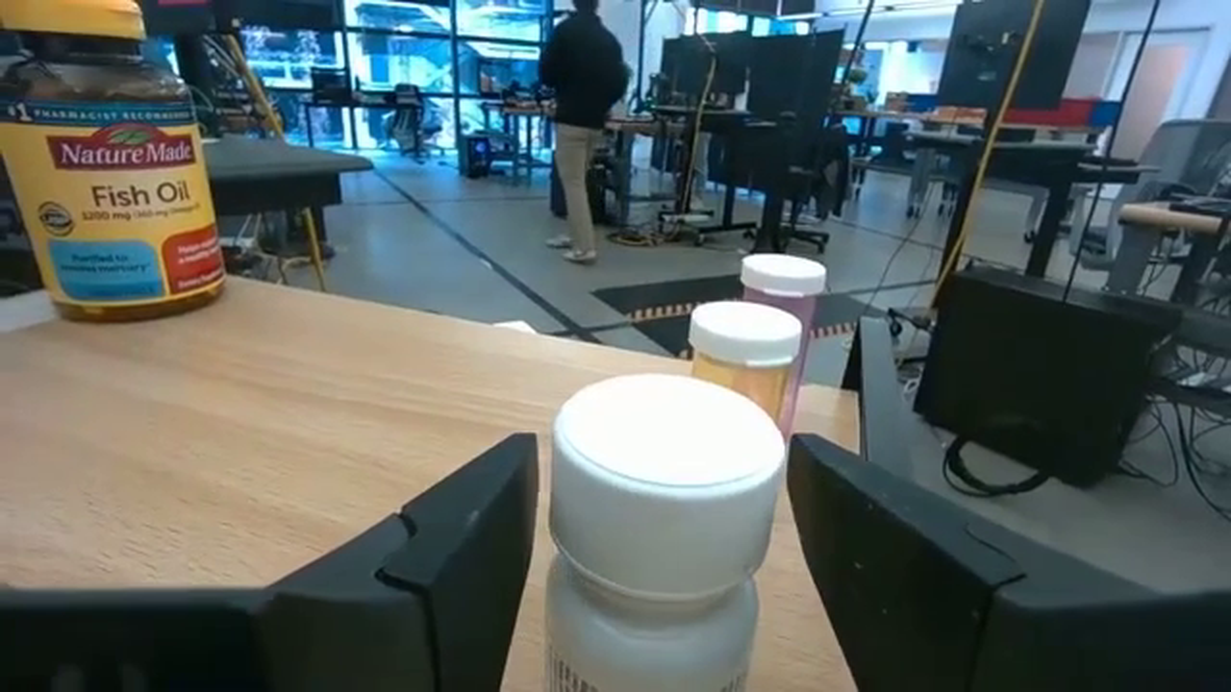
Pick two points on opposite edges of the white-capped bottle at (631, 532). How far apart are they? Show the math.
Real span ~ 3.0 cm
Opposite edges: (551, 530), (770, 538)
Span in the image = sqrt((770 - 551)**2 + (538 - 530)**2) = 219 px
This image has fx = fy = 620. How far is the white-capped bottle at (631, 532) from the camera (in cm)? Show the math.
Depth = focal length * real span / span in the image = 620 * 3.0 / 219 = 8.5 cm
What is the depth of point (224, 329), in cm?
28.3
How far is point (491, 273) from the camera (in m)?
3.621
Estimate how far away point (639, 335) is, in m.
2.924
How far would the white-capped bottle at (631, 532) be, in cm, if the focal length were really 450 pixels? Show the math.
Depth = focal length * real span / span in the image = 450 * 3.0 / 219 = 6.2 cm
